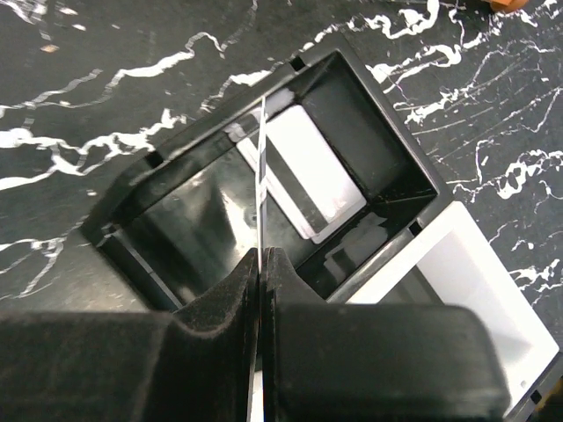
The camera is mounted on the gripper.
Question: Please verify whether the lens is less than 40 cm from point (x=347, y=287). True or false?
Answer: True.

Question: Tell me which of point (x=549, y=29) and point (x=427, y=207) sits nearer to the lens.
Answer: point (x=427, y=207)

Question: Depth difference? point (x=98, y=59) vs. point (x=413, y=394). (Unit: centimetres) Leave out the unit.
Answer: 20

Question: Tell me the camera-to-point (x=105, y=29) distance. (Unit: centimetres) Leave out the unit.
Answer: 23

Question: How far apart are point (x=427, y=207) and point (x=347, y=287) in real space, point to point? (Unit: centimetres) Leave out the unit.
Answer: 7

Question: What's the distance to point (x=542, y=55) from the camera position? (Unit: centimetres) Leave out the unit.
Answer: 33

